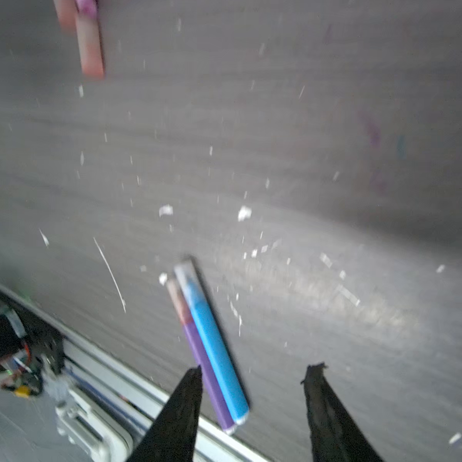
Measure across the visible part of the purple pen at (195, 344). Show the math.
Physical span: about 13.2 cm
Opposite edges: (169, 280), (231, 433)
Span in the image = sqrt((231 - 169)^2 + (433 - 280)^2) = 165 px
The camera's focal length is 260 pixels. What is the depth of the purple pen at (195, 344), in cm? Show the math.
Depth = focal length * physical span / span in the image = 260 * 13.2 / 165 = 20.8 cm
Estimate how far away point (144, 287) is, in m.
0.25
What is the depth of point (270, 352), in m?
0.20
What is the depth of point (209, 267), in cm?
21.3
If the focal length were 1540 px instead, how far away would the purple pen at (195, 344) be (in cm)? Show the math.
Depth = focal length * physical span / span in the image = 1540 * 13.2 / 165 = 123.2 cm
